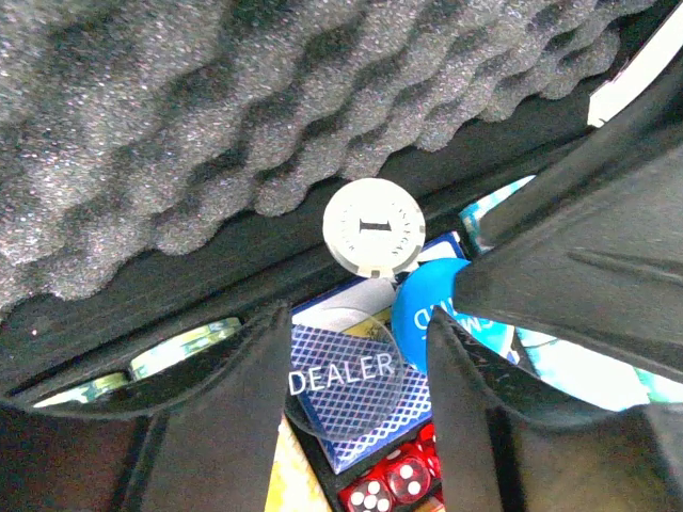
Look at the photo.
The actual distance between the spot at pixel (449, 31) and the spot at pixel (555, 101) is close to 9.6 centimeters.
Of the spot at pixel (216, 209) and the spot at pixel (544, 269), nearest the camera position is the spot at pixel (544, 269).
Relative to the camera, the spot at pixel (523, 44) sits at a depth of 15.8 centimeters.
The photo places the spot at pixel (555, 101) at a depth of 20.6 centimeters.
The spot at pixel (514, 89) lies at a distance from the spot at pixel (544, 269) of about 10.4 centimeters.
The distance separating the spot at pixel (255, 208) and the spot at pixel (216, 209) is roughly 1.7 centimeters.
